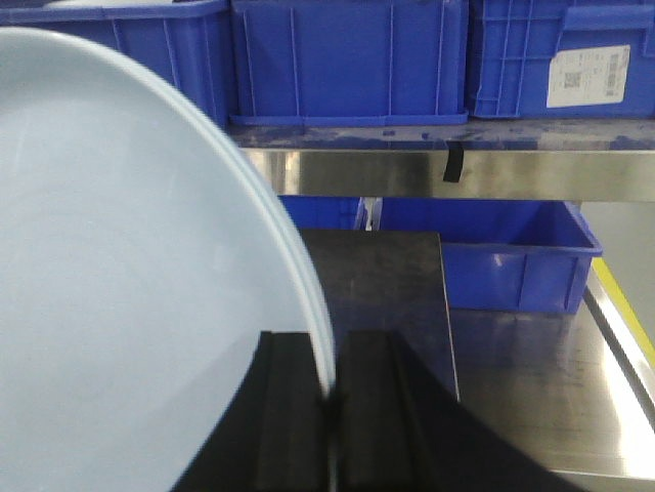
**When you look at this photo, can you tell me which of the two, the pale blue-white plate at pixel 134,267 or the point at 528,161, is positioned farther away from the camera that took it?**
The point at 528,161.

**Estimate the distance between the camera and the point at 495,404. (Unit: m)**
About 0.903 m.

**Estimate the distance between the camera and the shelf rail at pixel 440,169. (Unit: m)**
About 0.578 m.

